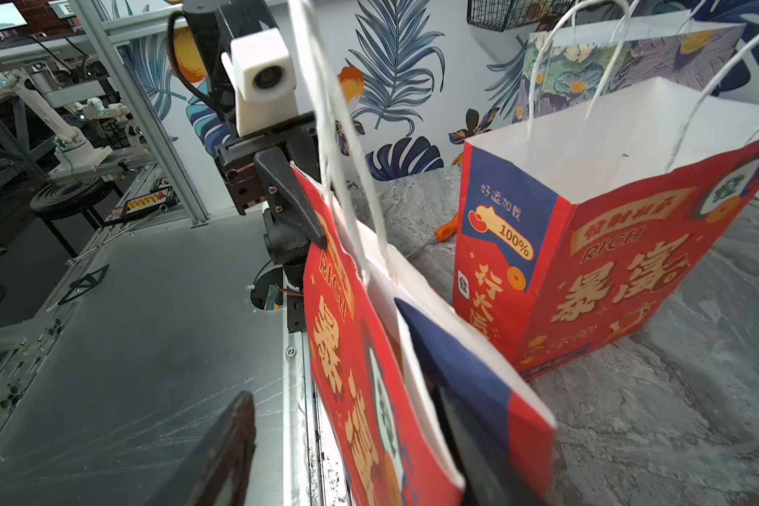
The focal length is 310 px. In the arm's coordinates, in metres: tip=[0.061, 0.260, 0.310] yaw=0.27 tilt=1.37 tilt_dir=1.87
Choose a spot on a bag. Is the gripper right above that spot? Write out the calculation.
Bag: pixel (600, 201)
Going straight down, the gripper lands: below the image
Offset right in the image ≈ 0.167 m
Offset up in the image ≈ 0.132 m
Image right, in the arm's axes = (cos(yaw), sin(yaw)) = (cos(0.27), sin(0.27)) = (0.964, 0.267)
Image up, in the arm's axes = (-sin(yaw), cos(yaw)) = (-0.267, 0.964)
Move = offset right · image right + offset up · image up = 0.167 · (0.964, 0.267) + 0.132 · (-0.267, 0.964) = (0.126, 0.172) m
New position = tip + move = (0.061, 0.260) + (0.126, 0.172) = (0.187, 0.432) m
Distance to move = √(0.126² + 0.172²) = 0.213 m
Lined up (within 0.02 m)? 0.213 ≥ 0.02, so no
